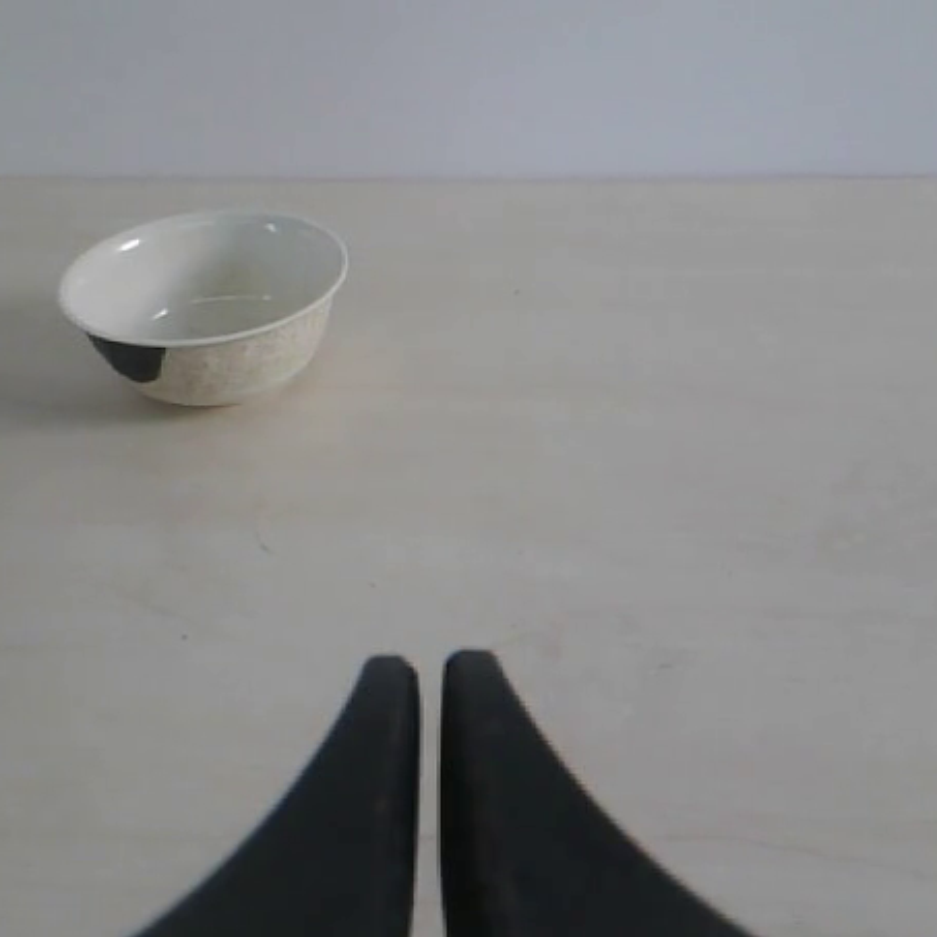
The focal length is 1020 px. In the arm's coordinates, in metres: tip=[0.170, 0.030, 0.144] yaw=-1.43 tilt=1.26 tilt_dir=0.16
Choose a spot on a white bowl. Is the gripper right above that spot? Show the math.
White bowl: at (203, 309)
Going straight down, the gripper lands: below the image
Offset right in the image ~ -0.118 m
Offset up in the image ~ 0.365 m
Image right, in the arm's axes = (cos(yaw), sin(yaw)) = (cos(-1.43), sin(-1.43)) = (0.140, -0.990)
Image up, in the arm's axes = (-sin(yaw), cos(yaw)) = (0.990, 0.140)
Move = offset right * image right + offset up * image up = -0.118 * (0.140, -0.990) + 0.365 * (0.990, 0.140) = (0.345, 0.168) m
New position = tip + move = (0.170, 0.030) + (0.345, 0.168) = (0.515, 0.198) m
Distance to move = sqrt(0.345**2 + 0.168**2) = 0.384 m
Lined up (within 0.02 m)? 0.384 >= 0.02, so no
